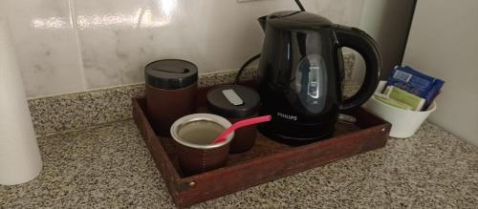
**Distance from the kettle lid @ <297, 20> to the black canister @ <170, 92>, in mm? No need to be exact. Write numbers in words.**
Two hundred thirty-four millimetres

**Distance from the black electric kettle @ <309, 74> to the blue tea packet @ <416, 83>, in mm? No need to be exact. Write numbers in words.**
Two hundred fifty-six millimetres

**Distance from the surface at <197, 172> to the white plastic basket @ <398, 115>, in mm? No need to be exact. Write numbers in words.**
Three hundred ninety-three millimetres

**Distance from the surface at <394, 177> to the surface at <139, 0>, in mm? No need to be exact. Write numbers in words.**
Five hundred fifteen millimetres

